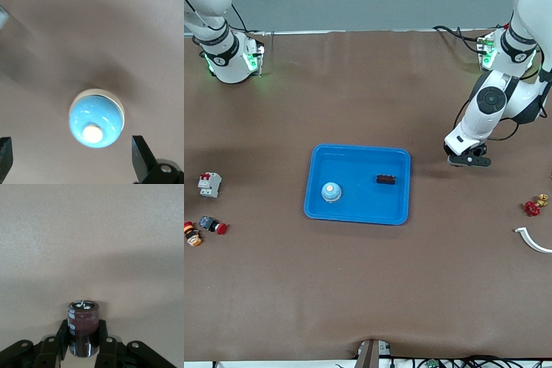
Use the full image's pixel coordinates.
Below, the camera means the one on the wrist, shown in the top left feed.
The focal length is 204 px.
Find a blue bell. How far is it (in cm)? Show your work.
Location: (95, 120)
Endpoints: (96, 88), (96, 147)
Size in pixels = 147 − 88 = 59 px
Real size ≈ 6.3 cm
Distance = focal length × real size / size in pixels = 204 × 6.3 / 59 = 21.8 cm
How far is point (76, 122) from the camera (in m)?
0.211
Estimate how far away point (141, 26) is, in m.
0.205
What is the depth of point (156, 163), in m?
0.113
